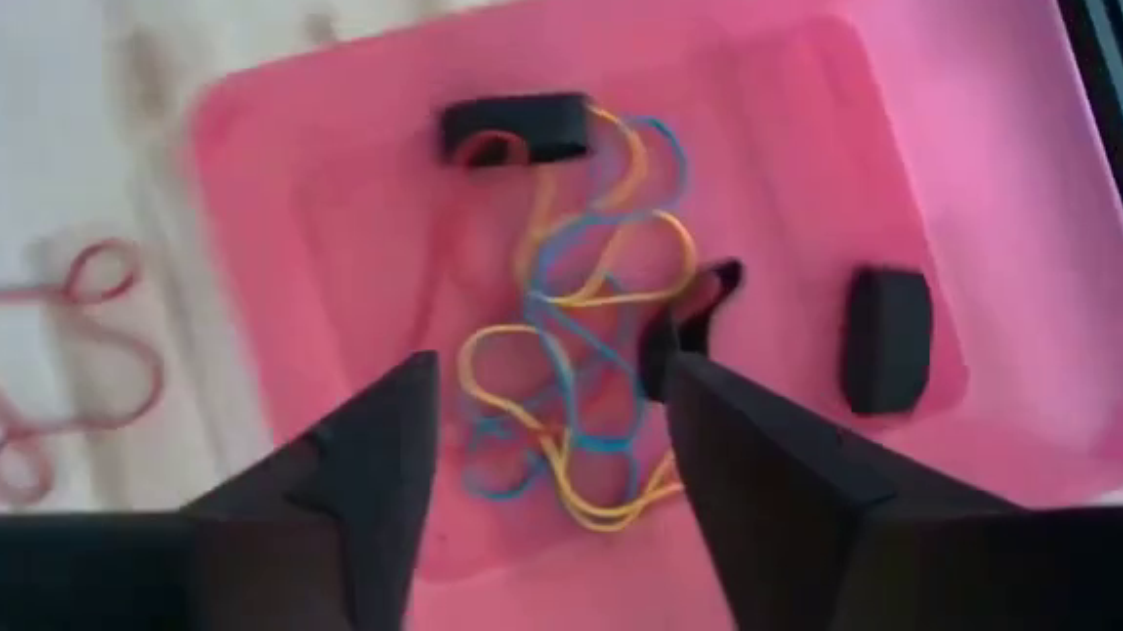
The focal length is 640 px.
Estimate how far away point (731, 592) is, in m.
0.084
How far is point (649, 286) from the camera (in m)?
0.242
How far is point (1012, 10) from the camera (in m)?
0.206
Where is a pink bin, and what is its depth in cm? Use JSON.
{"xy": [844, 55], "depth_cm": 25.4}
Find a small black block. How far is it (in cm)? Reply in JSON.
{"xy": [887, 340], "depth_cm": 22.8}
